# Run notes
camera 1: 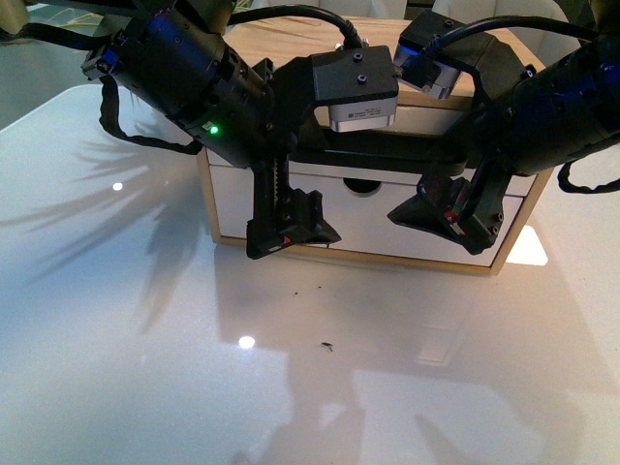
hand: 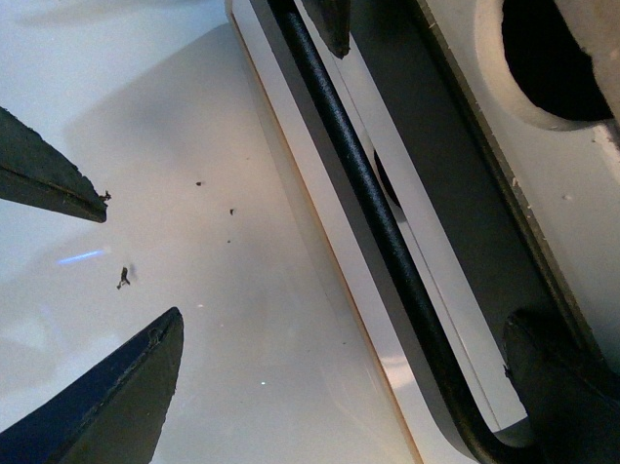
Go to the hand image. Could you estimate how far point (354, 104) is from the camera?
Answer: 142 millimeters
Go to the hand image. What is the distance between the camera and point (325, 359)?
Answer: 254 millimeters
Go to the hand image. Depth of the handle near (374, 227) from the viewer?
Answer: 92 millimeters
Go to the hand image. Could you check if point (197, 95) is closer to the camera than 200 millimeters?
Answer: no
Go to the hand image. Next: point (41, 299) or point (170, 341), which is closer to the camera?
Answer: point (170, 341)
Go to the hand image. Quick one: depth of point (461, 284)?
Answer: 123 millimeters
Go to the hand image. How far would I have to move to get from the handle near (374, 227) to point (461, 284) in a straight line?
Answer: 49 millimeters
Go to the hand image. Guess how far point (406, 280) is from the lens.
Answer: 90 millimeters
